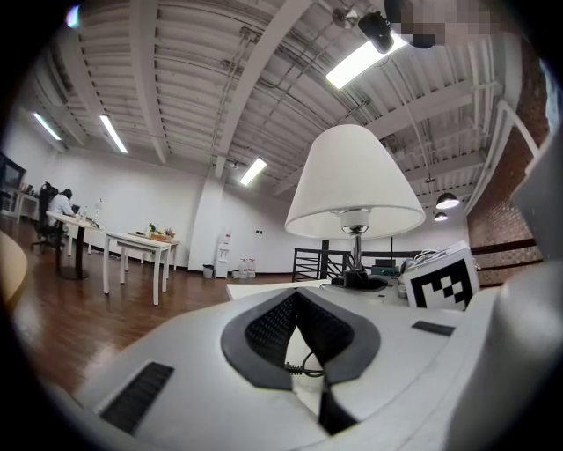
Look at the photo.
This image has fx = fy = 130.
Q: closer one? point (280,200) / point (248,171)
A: point (248,171)
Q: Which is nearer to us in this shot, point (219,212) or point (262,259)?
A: point (219,212)
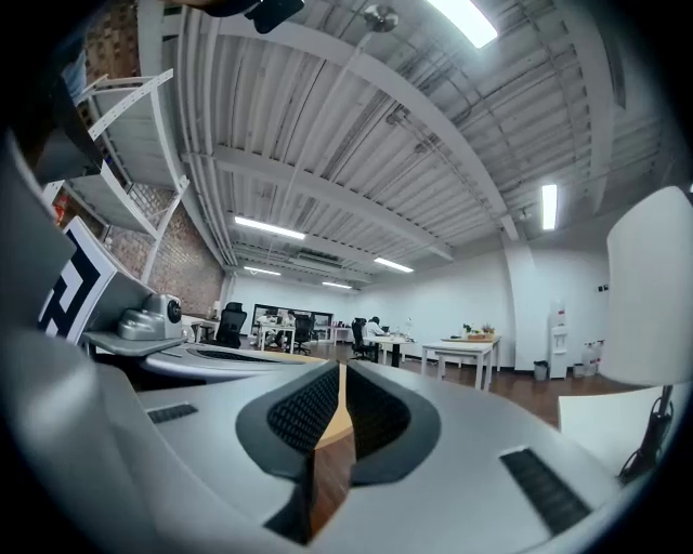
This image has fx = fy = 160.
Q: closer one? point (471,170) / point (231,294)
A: point (471,170)
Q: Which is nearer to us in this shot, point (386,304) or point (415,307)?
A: point (415,307)
